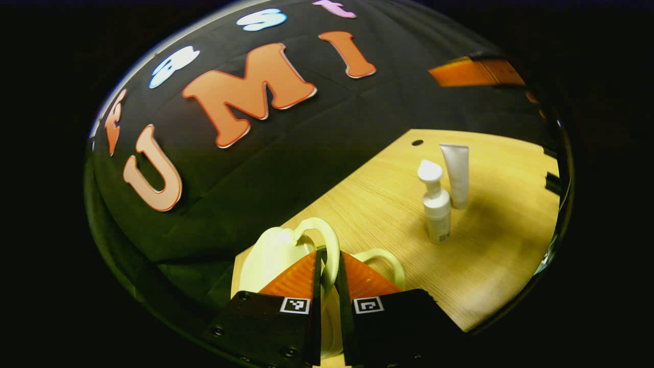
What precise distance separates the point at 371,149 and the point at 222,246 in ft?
2.742

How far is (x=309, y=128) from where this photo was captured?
551mm

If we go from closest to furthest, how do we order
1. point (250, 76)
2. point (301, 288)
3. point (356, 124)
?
1. point (301, 288)
2. point (250, 76)
3. point (356, 124)

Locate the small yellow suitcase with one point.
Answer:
[265,255]

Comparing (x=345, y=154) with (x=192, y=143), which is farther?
(x=345, y=154)

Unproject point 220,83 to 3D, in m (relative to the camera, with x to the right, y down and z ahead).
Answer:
(-0.347, -0.390, 0.344)

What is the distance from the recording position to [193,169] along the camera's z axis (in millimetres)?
424

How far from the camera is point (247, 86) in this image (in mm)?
392

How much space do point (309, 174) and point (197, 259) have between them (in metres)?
0.725

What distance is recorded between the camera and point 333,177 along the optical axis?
2.203 ft

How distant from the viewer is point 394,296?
63mm

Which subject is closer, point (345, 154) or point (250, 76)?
point (250, 76)

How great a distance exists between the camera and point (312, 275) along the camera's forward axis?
99 millimetres

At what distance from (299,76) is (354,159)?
443 millimetres

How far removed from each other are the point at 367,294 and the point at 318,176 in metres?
0.579

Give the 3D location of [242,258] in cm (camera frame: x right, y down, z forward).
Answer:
(-38.6, 37.2, 61.7)

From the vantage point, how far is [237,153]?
1.575 feet

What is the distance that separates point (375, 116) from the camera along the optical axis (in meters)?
0.629
